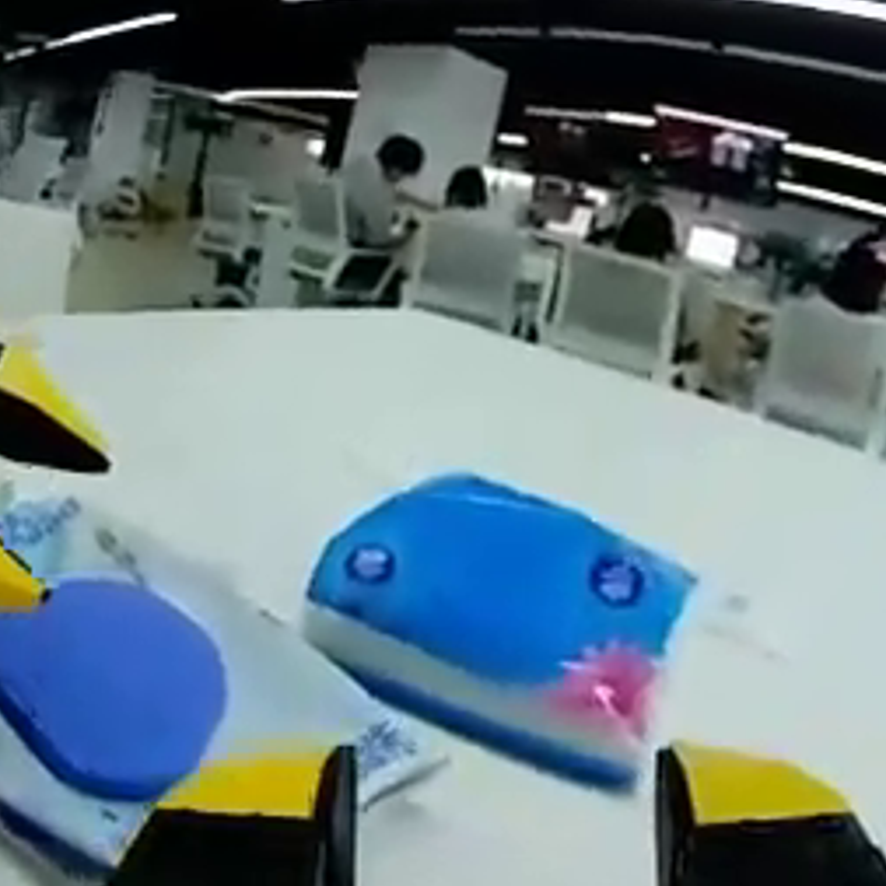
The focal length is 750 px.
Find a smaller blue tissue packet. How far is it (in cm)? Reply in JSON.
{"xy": [488, 611], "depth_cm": 25.0}
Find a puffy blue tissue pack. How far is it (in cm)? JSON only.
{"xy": [61, 716], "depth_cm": 17.9}
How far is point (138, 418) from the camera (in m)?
0.471
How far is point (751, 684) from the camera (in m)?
0.304
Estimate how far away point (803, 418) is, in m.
2.672
